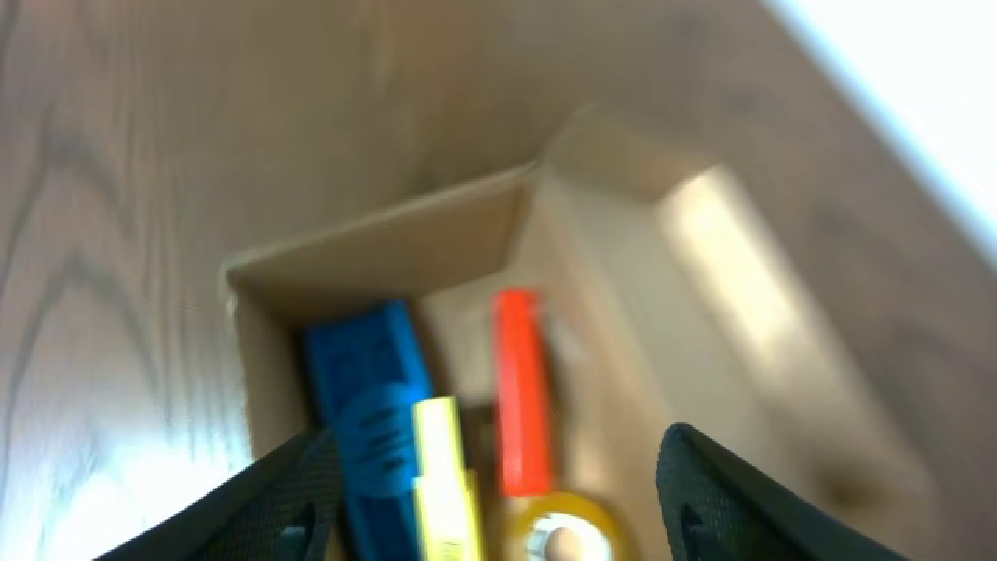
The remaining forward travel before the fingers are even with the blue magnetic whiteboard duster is 14.6 centimeters.
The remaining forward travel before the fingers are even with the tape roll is 10.7 centimeters.
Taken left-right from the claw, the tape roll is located 3.1 centimeters to the right.
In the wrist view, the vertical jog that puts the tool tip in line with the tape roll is 13.8 centimeters down.
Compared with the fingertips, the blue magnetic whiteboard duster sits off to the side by 6.6 centimeters to the left.
